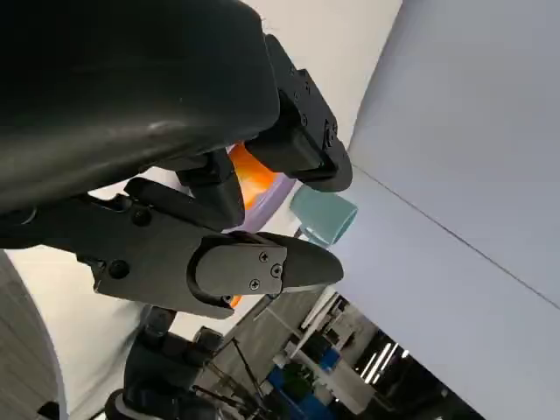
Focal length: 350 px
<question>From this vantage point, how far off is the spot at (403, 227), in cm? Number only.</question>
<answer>68.7</answer>
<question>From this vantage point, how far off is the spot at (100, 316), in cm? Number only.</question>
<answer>33.3</answer>
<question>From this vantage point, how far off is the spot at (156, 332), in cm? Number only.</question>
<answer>37.0</answer>
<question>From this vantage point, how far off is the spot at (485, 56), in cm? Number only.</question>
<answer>46.0</answer>
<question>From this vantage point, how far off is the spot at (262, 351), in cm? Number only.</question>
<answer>474.9</answer>
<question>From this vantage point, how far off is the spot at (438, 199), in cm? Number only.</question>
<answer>60.5</answer>
